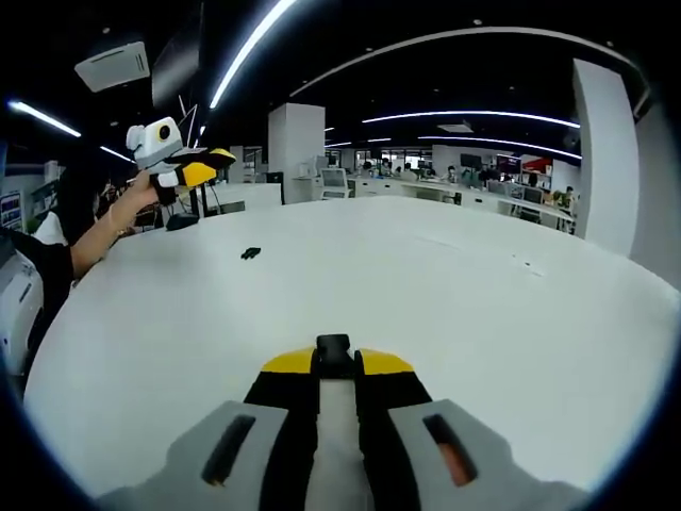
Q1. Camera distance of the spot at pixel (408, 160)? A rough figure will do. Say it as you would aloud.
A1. four hundred ninety-seven centimetres

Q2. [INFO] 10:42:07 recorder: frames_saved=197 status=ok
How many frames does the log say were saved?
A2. 197 frames

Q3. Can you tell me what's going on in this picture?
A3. A fisheye view from a gripper holding a small black object over a white table in an open office, with a person at the left holding up another similar gripper.

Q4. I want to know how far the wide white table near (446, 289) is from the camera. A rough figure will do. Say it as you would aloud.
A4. twenty centimetres

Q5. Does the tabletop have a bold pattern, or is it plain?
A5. The tabletop is plain white, with no bold pattern.

